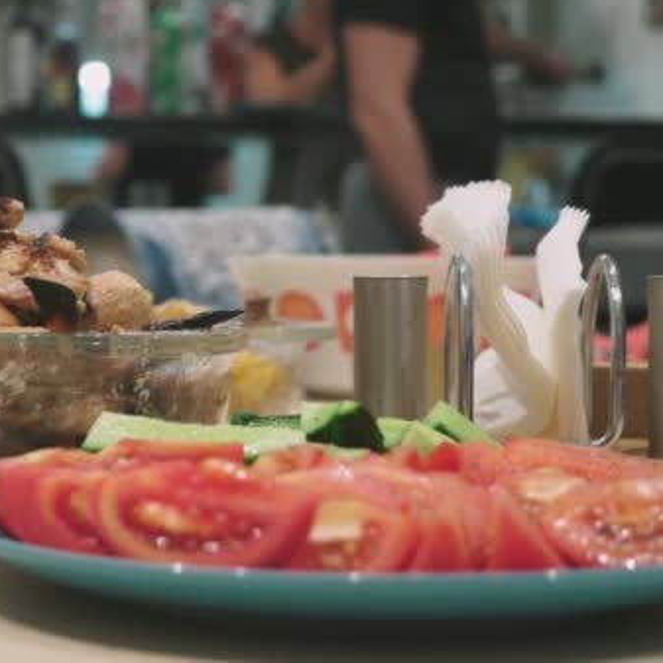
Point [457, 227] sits 42 inches from the camera.
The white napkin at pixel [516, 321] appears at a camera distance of 43 inches.
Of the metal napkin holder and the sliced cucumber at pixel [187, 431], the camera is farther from the metal napkin holder.
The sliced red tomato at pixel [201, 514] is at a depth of 31 inches.
